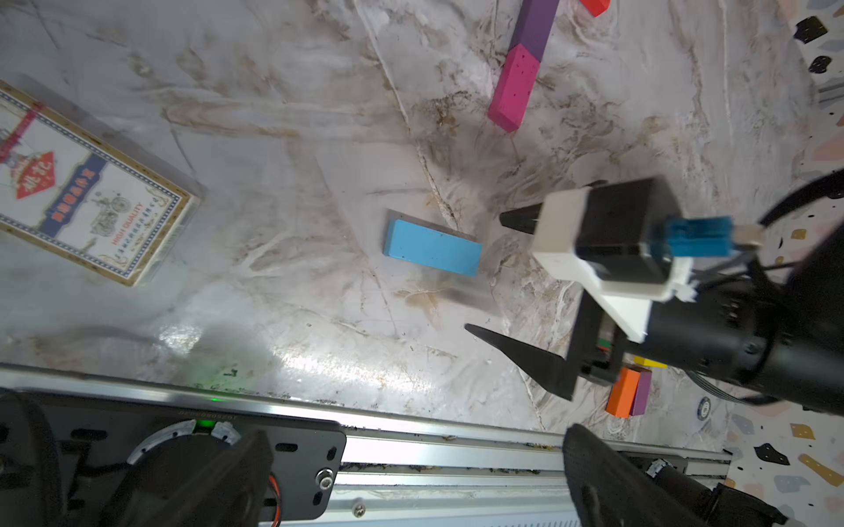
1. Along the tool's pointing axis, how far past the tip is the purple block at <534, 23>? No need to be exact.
That'd be 0.27 m.
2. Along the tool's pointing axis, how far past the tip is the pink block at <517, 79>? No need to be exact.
That'd be 0.25 m.
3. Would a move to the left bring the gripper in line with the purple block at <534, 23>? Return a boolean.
False
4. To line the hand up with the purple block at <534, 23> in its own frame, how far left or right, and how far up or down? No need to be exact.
You'd move 0.11 m to the right and 0.16 m up.
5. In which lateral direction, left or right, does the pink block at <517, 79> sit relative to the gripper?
It's right for the pink block at <517, 79>.
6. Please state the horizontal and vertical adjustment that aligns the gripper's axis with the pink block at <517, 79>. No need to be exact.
The alignment correction needed for the pink block at <517, 79> in the gripper frame is 0.09 m to the right and 0.11 m up.
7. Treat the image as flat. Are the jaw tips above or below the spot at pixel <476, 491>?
In the image, the jaw tips are above the spot at pixel <476, 491>.
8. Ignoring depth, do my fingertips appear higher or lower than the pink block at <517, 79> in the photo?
The fingertips are lower in the photo.
